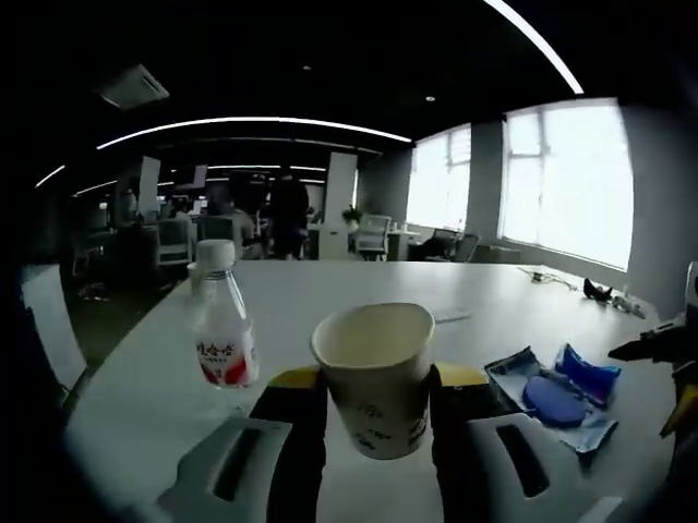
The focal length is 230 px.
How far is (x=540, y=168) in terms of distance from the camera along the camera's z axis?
1884mm

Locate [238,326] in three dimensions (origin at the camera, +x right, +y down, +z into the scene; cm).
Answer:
(-9.9, 4.3, 14.9)

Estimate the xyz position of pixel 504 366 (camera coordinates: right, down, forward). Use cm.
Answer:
(19.5, 14.2, 27.3)

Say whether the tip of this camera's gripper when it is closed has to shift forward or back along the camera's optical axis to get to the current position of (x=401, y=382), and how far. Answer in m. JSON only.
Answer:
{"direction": "back", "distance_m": 0.040}

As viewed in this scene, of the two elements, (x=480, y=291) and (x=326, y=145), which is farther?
(x=326, y=145)

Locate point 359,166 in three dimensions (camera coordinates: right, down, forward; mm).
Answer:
(-325, -3002, 6253)

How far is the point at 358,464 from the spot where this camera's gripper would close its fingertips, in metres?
0.122

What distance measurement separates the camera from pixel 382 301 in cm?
55.4

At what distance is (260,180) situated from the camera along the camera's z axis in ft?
9.062

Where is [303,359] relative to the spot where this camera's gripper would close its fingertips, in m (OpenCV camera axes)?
(-0.092, 0.077, 0.176)

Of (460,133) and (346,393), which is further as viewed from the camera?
(460,133)

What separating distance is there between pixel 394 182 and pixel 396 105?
6.743 ft

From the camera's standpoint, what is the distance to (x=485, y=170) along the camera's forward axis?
8.651 ft

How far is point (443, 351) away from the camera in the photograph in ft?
1.140

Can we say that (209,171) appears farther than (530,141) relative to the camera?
Yes

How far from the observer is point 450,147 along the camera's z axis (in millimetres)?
3322

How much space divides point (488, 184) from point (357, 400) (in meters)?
3.208

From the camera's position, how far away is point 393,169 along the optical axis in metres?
5.010

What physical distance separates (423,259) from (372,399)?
8.591 ft

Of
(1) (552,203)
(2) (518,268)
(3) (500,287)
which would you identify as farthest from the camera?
(1) (552,203)

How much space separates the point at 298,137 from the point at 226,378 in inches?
213.92

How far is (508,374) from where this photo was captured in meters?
0.262

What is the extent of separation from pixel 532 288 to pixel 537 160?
2.112 m

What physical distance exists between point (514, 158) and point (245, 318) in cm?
313.4

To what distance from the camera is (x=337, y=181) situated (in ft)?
17.594

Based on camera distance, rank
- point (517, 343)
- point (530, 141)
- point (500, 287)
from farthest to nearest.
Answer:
point (530, 141)
point (500, 287)
point (517, 343)

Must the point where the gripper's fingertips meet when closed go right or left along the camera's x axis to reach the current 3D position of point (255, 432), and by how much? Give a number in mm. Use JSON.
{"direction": "left", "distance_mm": 36}
